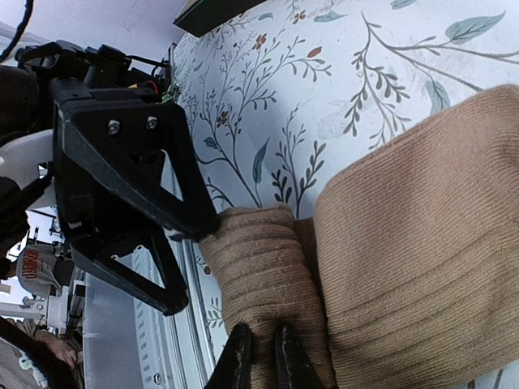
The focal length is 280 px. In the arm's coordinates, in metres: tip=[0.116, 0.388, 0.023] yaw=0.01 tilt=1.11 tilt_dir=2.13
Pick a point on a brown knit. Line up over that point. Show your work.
Brown knit: at (417, 226)
Where the gripper would land: (302, 329)
Offset right in the image ≈ 0.056 m
Offset up in the image ≈ 0.029 m
Image right, in the arm's axes = (cos(yaw), sin(yaw)) = (cos(0.01), sin(0.01)) = (1.000, 0.010)
Image up, in the arm's axes = (-sin(yaw), cos(yaw)) = (-0.010, 1.000)
Move = offset right × image right + offset up × image up = 0.056 × (1.000, 0.010) + 0.029 × (-0.010, 1.000) = (0.056, 0.030) m
New position = tip + move = (0.116, 0.388) + (0.056, 0.030) = (0.172, 0.418) m
Distance to move = √(0.056² + 0.030²) = 0.064 m
Lined up to begin with (within 0.02 m)? 0.064 ≥ 0.02, so no
